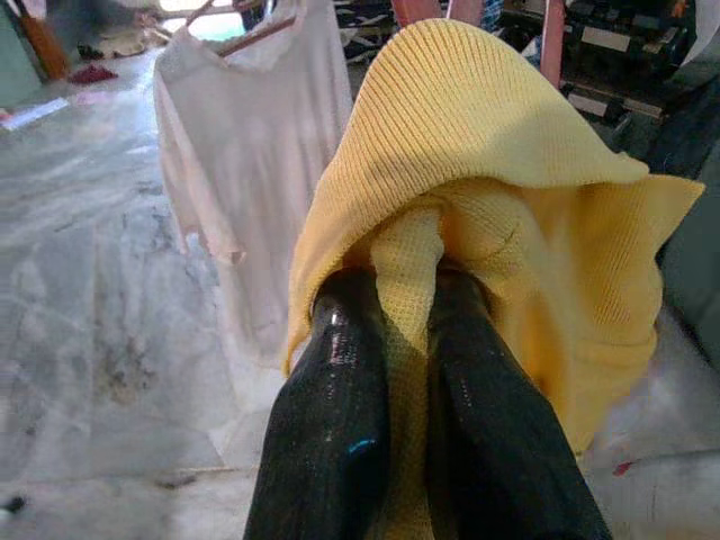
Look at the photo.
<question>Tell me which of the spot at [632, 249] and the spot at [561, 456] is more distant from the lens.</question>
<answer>It's the spot at [632, 249].</answer>
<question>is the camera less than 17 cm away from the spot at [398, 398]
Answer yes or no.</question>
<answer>yes</answer>
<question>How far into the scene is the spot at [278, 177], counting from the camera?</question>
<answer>It's about 77.3 cm away.</answer>
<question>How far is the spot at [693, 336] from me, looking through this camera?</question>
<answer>Somewhere near 104.0 cm.</answer>
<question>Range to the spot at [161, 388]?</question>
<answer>Estimated at 102.1 cm.</answer>
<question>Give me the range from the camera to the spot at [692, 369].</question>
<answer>Close to 102.6 cm.</answer>
